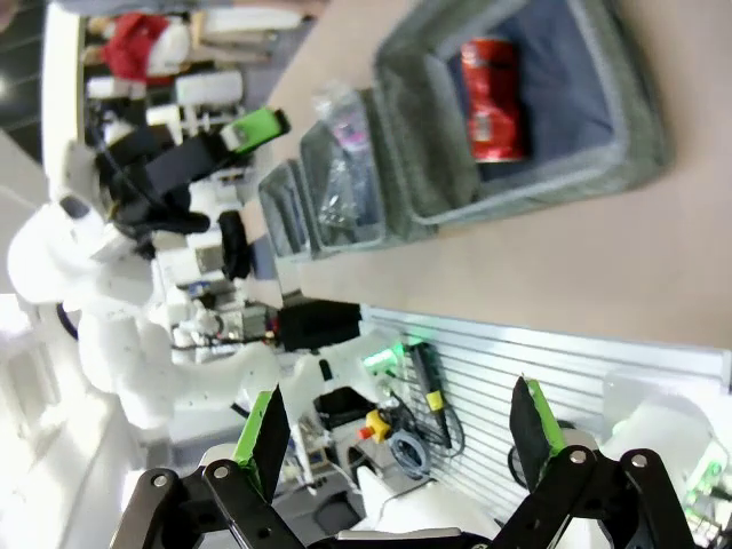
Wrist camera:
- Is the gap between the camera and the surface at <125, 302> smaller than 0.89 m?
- yes
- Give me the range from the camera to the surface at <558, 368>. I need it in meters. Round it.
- 0.60 m
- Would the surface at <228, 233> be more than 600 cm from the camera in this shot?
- no
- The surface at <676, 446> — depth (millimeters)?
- 345 mm
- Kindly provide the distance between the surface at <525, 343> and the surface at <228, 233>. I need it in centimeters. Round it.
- 220 cm
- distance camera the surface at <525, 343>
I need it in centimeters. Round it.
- 66 cm
